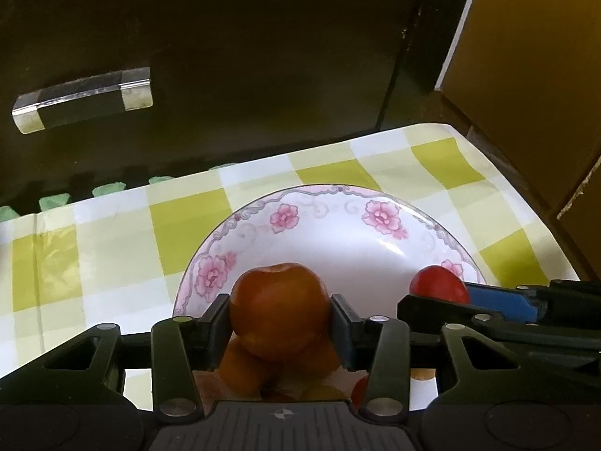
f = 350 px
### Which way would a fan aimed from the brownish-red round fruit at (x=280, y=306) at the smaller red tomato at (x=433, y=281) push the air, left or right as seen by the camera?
right

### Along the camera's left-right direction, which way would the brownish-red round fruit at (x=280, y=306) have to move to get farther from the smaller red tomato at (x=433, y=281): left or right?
left

